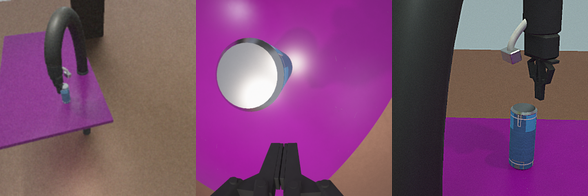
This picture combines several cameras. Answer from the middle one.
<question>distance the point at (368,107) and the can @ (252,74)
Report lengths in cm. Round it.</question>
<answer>about 22cm</answer>
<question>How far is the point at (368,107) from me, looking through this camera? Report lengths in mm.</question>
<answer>about 228mm</answer>
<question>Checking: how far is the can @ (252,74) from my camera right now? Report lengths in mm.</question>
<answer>about 86mm</answer>
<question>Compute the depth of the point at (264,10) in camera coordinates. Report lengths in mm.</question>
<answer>about 191mm</answer>
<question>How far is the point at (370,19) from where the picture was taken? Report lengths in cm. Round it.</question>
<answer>about 19cm</answer>
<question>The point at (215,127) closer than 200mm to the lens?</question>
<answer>no</answer>
